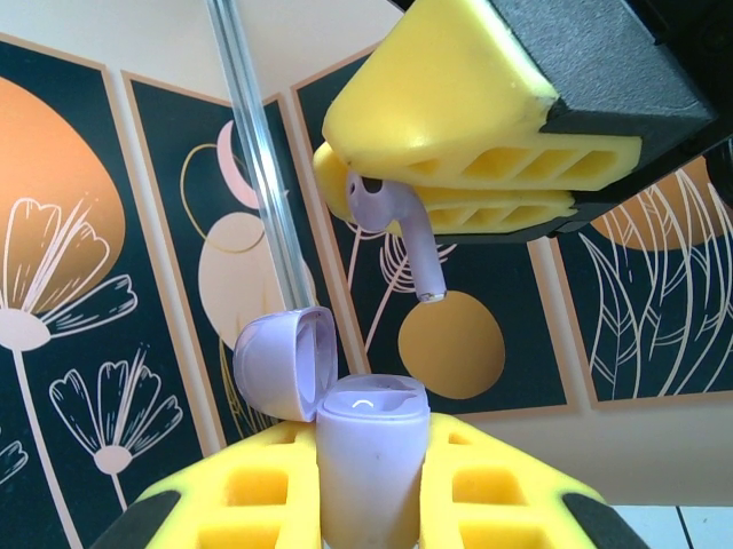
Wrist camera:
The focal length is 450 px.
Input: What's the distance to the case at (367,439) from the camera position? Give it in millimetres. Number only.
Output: 71
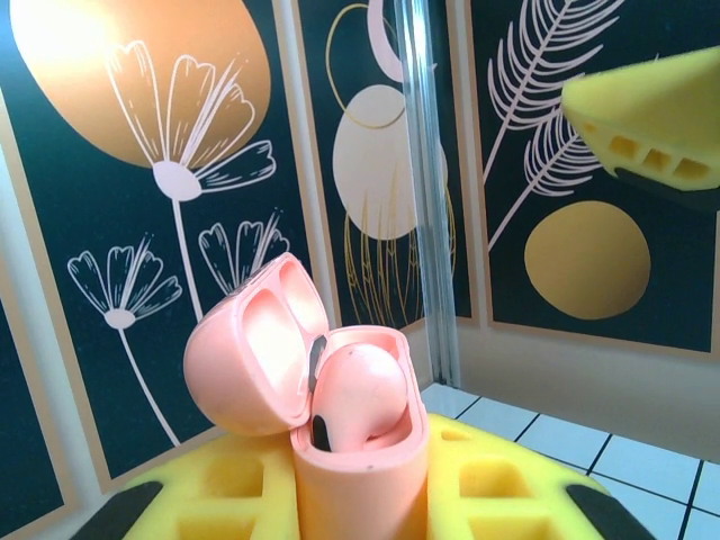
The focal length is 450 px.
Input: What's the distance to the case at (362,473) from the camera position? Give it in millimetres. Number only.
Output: 59
